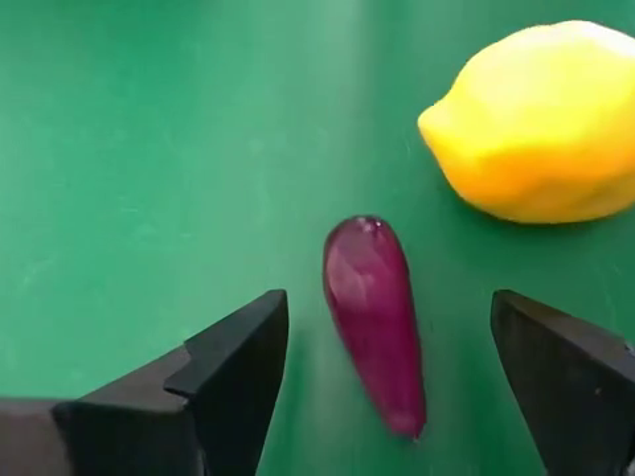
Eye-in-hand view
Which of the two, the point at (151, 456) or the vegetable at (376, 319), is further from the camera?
the vegetable at (376, 319)
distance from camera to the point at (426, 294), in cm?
about 12.8cm
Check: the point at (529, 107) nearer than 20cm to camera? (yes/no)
yes
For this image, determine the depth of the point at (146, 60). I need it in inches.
about 7.1in
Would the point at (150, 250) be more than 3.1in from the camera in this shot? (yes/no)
yes
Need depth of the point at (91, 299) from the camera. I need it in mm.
about 136mm
